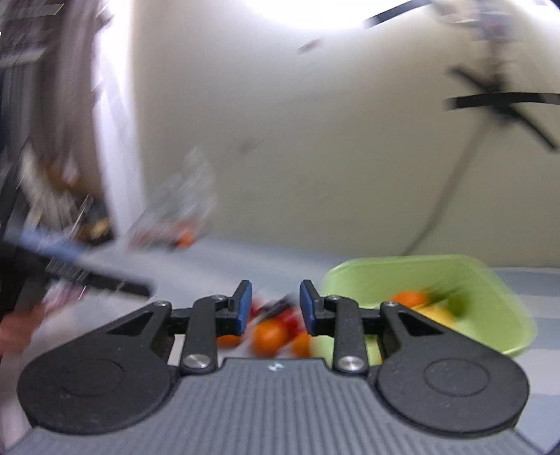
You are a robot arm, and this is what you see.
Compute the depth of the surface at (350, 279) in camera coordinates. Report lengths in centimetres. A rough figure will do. That's 27 cm.
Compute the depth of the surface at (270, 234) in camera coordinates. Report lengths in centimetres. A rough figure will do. That's 59 cm.
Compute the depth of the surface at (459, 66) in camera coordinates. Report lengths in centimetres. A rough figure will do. That's 26 cm.
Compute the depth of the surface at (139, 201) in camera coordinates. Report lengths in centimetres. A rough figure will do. That's 98 cm.
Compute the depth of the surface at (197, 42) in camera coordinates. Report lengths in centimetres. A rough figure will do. That's 56 cm.
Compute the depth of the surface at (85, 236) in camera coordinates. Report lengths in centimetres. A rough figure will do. That's 81 cm.
